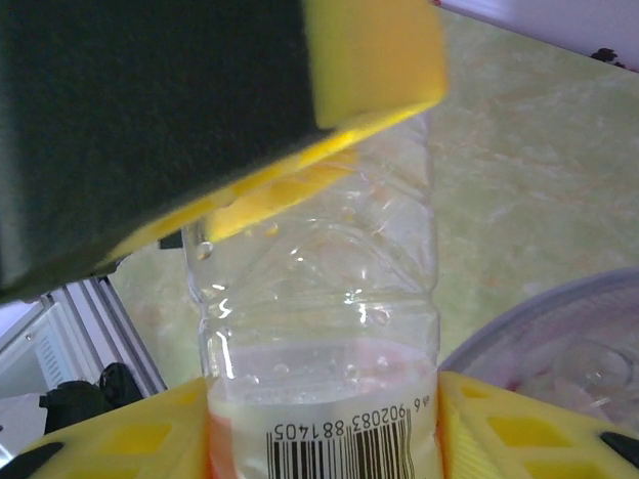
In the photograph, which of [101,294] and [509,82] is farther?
[101,294]

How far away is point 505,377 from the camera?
0.529 ft

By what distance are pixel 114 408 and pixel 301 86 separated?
0.58 m

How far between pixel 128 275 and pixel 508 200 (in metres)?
0.57

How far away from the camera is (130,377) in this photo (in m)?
0.54

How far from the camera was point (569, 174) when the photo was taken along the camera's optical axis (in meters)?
0.46

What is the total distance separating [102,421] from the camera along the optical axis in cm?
7.1

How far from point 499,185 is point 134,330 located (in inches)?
21.33

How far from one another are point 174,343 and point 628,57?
2.304 feet

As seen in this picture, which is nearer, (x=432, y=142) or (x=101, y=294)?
(x=432, y=142)

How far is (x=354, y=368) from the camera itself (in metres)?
0.07

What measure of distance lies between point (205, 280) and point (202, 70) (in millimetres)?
45

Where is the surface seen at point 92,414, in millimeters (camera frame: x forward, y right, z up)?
(423, -242, -186)

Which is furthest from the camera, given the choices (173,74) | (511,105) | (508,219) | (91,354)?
(91,354)

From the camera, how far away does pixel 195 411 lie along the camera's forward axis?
0.242 ft

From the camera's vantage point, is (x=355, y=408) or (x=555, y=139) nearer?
(x=355, y=408)

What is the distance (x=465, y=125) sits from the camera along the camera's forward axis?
539 millimetres

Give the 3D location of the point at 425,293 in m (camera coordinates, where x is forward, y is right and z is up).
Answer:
(0.079, 0.021, -0.011)

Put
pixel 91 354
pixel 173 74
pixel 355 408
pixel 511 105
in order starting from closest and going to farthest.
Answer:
1. pixel 173 74
2. pixel 355 408
3. pixel 511 105
4. pixel 91 354

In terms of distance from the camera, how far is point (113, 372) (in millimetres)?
544

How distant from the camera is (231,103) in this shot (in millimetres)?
39

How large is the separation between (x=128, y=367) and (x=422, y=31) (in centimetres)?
61.5

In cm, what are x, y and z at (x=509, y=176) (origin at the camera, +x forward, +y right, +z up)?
(48.5, 23.3, 7.7)
